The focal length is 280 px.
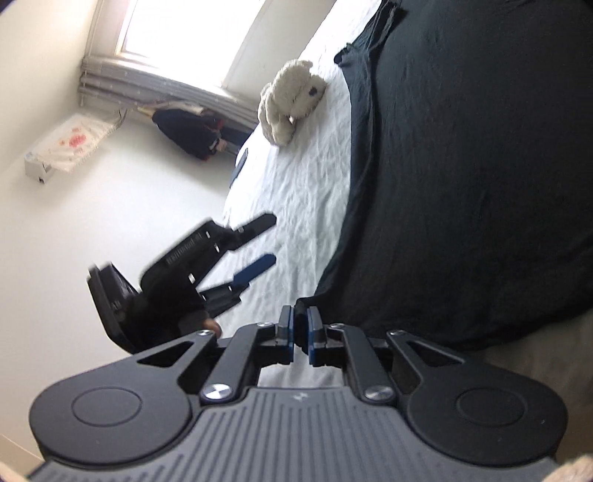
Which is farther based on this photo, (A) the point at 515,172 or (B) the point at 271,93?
(B) the point at 271,93

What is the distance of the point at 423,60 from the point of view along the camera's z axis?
0.221 meters

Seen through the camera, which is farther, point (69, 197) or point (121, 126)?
point (121, 126)

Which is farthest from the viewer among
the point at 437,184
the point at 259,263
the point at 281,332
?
the point at 259,263

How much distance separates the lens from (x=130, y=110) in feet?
7.517

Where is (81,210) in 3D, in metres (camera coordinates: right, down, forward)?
(-1.606, -0.271, 1.575)

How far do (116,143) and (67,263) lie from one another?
1.347 metres

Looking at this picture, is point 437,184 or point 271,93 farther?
point 271,93

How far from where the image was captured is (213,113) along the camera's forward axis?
7.832 feet

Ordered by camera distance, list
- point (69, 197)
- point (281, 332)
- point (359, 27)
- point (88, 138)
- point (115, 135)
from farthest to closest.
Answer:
point (115, 135)
point (88, 138)
point (69, 197)
point (359, 27)
point (281, 332)

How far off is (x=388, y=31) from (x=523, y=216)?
38.8cm

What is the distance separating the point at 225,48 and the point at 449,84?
108.62 inches

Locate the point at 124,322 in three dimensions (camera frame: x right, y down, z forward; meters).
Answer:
(-0.143, 0.062, 0.189)

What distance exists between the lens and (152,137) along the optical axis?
7.769ft

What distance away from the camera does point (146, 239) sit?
1.792 meters

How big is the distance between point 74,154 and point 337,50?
221.0 cm

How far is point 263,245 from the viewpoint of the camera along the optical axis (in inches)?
20.50

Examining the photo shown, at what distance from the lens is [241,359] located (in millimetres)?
74

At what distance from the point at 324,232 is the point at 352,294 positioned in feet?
0.343

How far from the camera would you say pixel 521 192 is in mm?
107

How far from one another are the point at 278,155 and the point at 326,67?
281 millimetres

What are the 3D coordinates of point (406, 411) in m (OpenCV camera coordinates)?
(0.023, 0.034, 0.047)

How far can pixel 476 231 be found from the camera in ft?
0.427
